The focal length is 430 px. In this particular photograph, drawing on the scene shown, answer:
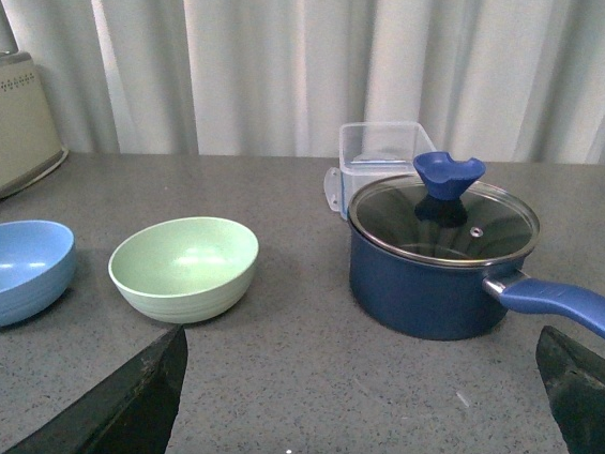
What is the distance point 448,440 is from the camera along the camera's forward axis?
11.19 inches

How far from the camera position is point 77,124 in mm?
797

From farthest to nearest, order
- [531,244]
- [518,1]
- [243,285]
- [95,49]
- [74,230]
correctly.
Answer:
[95,49] > [518,1] > [74,230] > [243,285] > [531,244]

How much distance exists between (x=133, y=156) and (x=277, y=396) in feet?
2.023

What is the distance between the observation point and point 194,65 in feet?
2.361

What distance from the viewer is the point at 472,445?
280 mm

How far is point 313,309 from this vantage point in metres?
0.410

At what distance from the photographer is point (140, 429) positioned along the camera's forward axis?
0.079 metres

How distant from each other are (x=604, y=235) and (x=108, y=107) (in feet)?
2.660

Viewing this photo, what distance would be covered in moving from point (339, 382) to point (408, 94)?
525 millimetres

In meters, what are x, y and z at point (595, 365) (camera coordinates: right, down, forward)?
(0.058, 0.027, 0.080)

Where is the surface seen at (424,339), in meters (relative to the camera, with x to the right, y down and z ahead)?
(0.108, 0.100, 0.369)

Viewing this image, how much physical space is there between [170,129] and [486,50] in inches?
21.90

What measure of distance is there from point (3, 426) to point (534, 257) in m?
0.528

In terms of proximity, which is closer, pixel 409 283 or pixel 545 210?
pixel 409 283

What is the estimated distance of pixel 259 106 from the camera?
773mm

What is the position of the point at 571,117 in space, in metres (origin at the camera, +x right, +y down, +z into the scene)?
(0.473, -0.193, 0.733)

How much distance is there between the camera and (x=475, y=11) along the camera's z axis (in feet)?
2.144

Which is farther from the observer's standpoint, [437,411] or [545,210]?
[545,210]

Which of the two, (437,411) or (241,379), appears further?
(241,379)

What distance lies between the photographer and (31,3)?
687 mm

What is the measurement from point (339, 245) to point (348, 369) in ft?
0.631

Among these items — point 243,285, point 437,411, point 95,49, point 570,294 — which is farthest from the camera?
point 95,49
